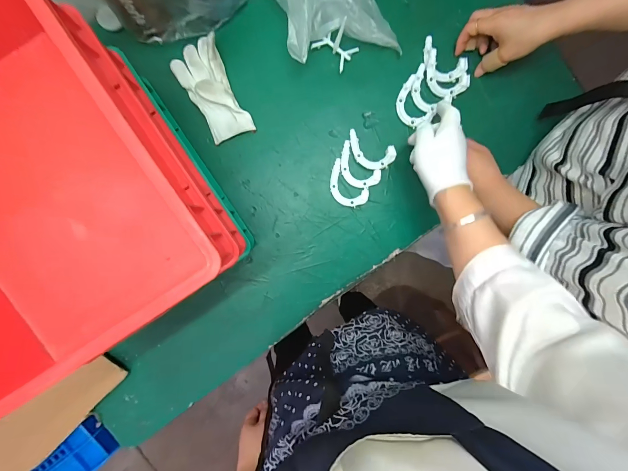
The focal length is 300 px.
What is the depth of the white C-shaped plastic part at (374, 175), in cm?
49.6
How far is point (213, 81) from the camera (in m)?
0.454
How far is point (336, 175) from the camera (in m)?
0.486
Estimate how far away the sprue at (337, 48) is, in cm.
46.1
